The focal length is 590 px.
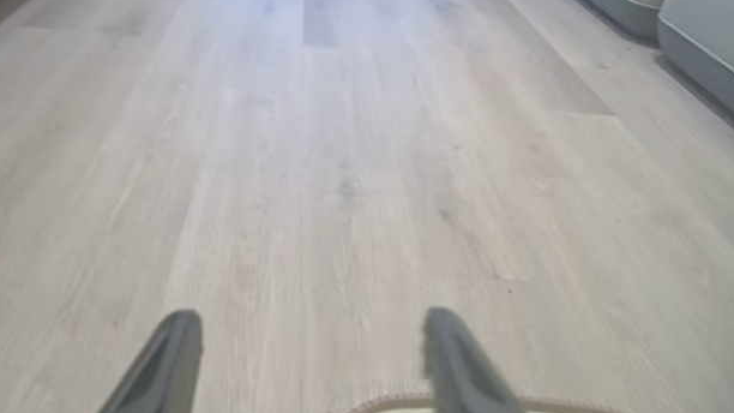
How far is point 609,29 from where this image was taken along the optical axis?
6.796 feet

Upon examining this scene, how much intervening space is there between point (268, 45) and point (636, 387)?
4.124ft

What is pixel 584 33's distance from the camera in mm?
2030

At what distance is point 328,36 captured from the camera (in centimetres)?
173.7

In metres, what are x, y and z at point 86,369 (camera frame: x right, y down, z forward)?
(-0.337, 0.195, 0.667)

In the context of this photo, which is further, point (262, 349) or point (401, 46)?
point (401, 46)

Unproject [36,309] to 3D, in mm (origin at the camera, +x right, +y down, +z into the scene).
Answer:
(-438, 135, 735)

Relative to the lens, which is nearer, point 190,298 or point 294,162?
point 190,298

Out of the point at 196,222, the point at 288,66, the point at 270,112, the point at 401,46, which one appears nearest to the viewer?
the point at 196,222

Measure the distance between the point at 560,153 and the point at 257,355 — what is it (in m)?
0.840

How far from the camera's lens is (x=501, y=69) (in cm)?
167.3

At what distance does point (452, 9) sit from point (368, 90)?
0.826 meters

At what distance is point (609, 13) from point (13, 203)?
1937mm

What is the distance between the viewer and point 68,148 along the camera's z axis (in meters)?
1.070

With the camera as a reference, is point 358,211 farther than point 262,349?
Yes

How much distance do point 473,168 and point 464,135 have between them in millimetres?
148

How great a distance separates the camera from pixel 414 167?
45.50 inches

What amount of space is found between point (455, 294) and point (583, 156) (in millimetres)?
577

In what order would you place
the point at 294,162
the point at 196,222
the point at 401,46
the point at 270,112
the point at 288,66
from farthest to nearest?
1. the point at 401,46
2. the point at 288,66
3. the point at 270,112
4. the point at 294,162
5. the point at 196,222

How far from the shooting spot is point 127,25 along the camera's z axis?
1625 mm

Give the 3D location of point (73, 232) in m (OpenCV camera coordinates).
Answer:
(-0.453, 0.039, 0.872)

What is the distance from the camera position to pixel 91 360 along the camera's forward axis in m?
0.677

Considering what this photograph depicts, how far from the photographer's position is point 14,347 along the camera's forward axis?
2.226ft
